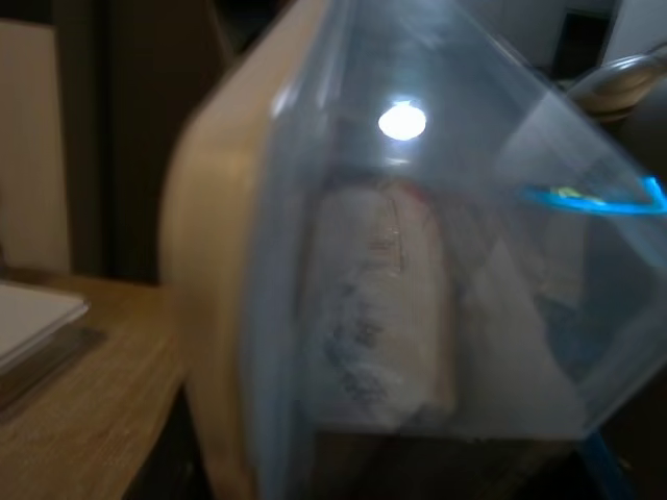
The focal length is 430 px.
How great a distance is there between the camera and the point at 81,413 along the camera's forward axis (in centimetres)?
34.3

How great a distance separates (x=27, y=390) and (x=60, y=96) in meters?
0.606

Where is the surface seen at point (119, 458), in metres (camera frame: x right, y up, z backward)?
(-0.160, -0.154, -0.307)

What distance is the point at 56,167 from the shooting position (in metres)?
0.783

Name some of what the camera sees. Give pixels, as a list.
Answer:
- bin wall [416,260]

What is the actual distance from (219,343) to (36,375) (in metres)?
0.387

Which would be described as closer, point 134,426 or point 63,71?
point 134,426

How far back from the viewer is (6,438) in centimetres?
31.0

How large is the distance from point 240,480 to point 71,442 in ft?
1.001

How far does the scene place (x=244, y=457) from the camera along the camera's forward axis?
0.284ft

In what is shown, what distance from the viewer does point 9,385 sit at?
358mm

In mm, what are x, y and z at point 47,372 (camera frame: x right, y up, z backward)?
(-263, -112, -380)

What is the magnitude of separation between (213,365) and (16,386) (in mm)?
387

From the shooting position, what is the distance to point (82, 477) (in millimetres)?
290

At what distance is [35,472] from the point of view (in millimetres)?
289

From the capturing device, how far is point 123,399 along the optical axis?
0.363 meters
